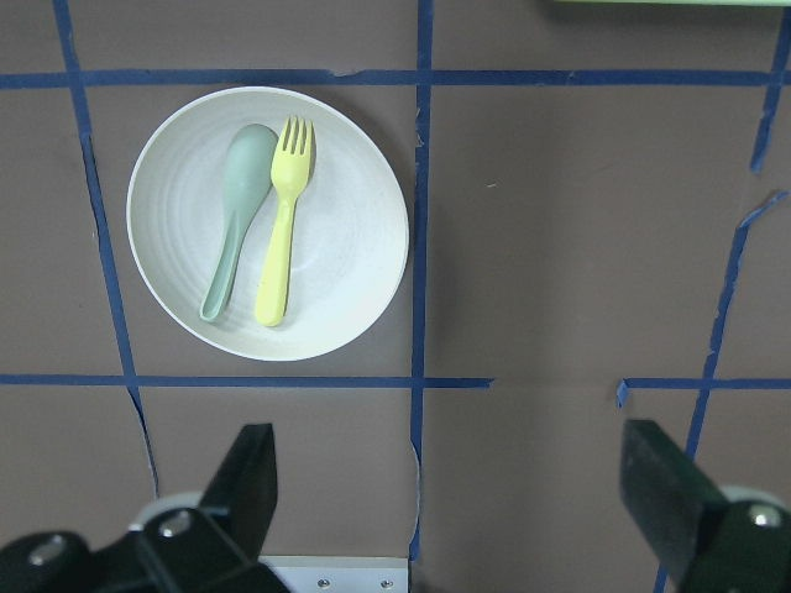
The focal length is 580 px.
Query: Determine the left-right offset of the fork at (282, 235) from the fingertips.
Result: Left 4.2 inches
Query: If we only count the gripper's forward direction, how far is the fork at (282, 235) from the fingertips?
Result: 10.6 inches
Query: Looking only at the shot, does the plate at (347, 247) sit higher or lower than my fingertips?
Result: Higher
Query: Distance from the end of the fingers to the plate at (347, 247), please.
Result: 11.3 inches
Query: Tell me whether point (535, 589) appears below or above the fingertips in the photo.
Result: Below
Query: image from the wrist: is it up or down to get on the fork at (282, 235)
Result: Up
